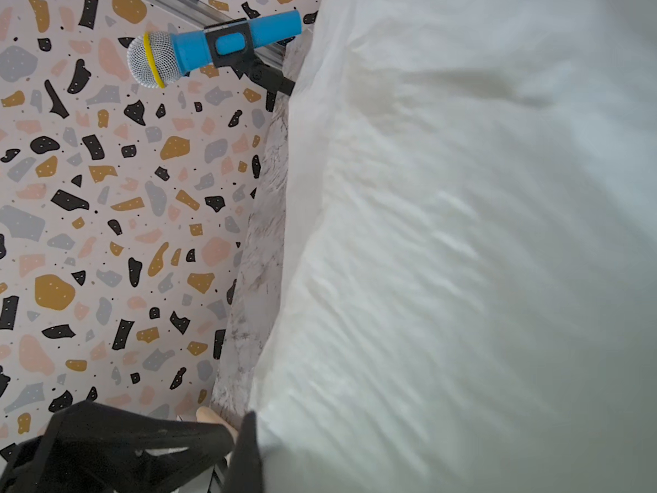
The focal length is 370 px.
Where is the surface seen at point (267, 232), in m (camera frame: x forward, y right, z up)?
(0.628, -0.110, 0.024)

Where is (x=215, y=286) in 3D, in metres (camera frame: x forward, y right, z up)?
(0.736, -0.236, -0.076)

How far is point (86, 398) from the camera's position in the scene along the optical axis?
616 millimetres

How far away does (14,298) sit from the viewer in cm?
53.6

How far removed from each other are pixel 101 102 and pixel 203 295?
38.8cm

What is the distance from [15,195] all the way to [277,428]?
679 millimetres

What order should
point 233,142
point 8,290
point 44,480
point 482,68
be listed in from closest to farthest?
point 482,68, point 44,480, point 8,290, point 233,142

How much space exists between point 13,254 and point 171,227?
261 millimetres

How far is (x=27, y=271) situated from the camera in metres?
0.544

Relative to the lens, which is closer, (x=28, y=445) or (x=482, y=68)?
(x=482, y=68)

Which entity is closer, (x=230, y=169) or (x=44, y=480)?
(x=44, y=480)

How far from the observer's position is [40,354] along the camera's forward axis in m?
0.566

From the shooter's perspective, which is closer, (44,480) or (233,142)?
(44,480)

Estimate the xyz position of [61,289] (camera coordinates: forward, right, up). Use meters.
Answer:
(0.575, -0.463, -0.070)

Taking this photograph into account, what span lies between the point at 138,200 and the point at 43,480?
0.576 metres

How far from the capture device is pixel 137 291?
2.132ft

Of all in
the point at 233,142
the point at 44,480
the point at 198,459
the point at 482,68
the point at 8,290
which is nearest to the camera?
the point at 482,68

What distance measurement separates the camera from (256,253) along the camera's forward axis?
0.647 m

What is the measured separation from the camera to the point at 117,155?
0.609 metres

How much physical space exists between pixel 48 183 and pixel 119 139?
0.454 ft

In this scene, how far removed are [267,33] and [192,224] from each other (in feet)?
1.435

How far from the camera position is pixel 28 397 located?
1.840 feet

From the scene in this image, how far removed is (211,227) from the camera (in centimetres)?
72.0
